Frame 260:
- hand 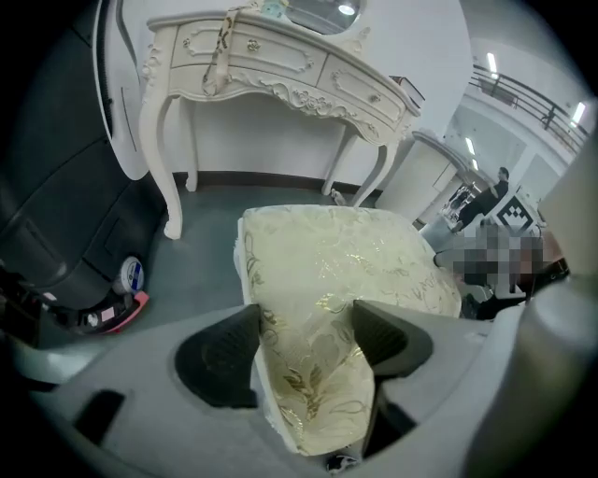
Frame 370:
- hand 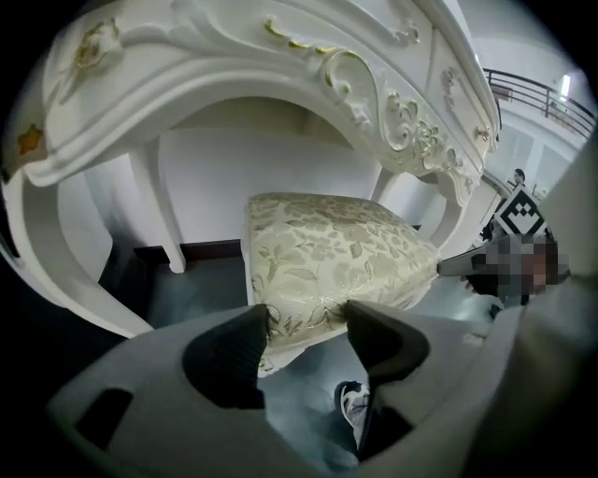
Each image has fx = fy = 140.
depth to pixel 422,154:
4.8 inches
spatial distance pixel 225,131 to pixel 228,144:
1.6 inches
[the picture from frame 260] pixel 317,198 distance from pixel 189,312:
39.4 inches
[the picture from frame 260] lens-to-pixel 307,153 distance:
34.4 inches
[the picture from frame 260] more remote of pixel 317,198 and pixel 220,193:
Pixel 317,198
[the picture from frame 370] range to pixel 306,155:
18.8 inches
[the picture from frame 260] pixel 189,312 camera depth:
14.1 inches
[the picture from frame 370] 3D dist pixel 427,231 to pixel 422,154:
40.8 inches
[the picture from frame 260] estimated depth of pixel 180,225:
19.4 inches
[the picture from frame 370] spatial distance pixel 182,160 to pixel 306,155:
16.6 inches
